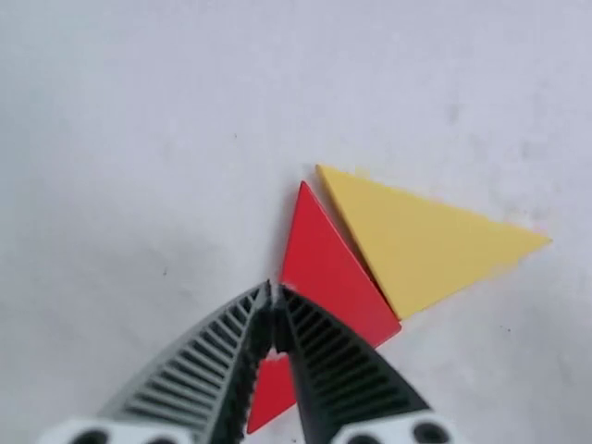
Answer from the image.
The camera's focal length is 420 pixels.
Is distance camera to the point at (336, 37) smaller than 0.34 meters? yes
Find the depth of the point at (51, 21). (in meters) 0.174
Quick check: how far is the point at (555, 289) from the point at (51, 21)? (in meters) 0.233
